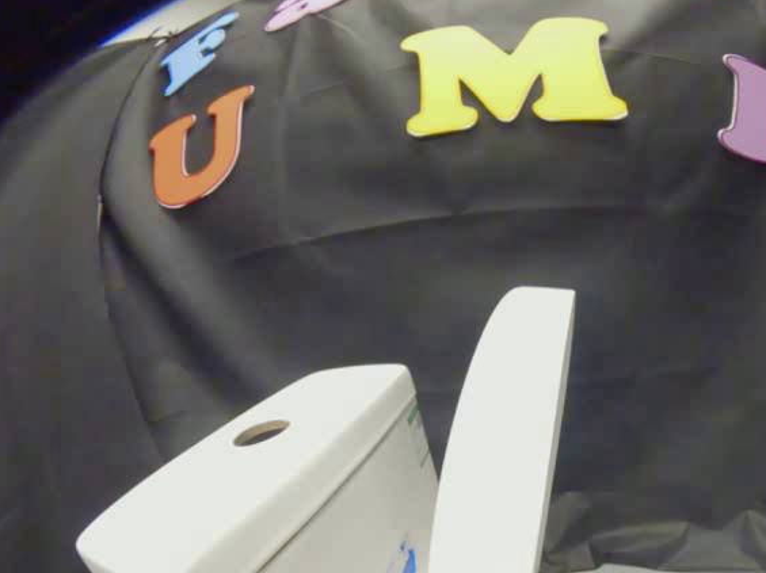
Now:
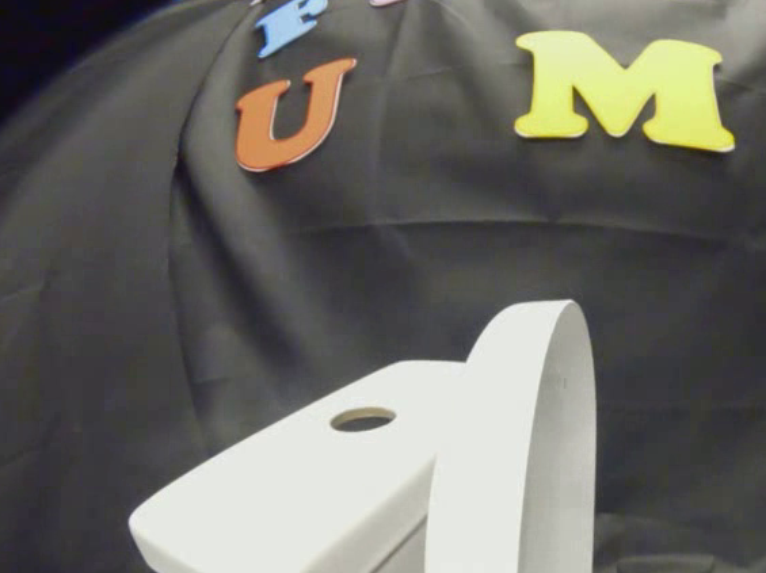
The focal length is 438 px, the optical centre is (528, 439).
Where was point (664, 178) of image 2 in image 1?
[563, 154]
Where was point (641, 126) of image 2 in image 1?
[531, 107]
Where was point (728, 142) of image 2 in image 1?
[621, 110]
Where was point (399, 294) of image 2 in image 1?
[325, 306]
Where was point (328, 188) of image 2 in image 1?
[244, 214]
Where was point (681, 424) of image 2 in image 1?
[623, 395]
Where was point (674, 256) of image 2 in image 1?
[584, 230]
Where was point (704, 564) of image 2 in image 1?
[676, 530]
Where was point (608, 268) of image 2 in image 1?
[520, 252]
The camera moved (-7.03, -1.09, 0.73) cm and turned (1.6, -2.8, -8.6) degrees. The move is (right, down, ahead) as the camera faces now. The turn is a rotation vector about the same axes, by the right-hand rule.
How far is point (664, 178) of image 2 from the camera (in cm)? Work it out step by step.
Same point in image 1: (563, 154)
Lens distortion: too large to triangulate
Depth ≈ 63.5 cm
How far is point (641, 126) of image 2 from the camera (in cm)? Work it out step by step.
Same point in image 1: (531, 107)
Lens distortion: too large to triangulate
Depth ≈ 57.1 cm
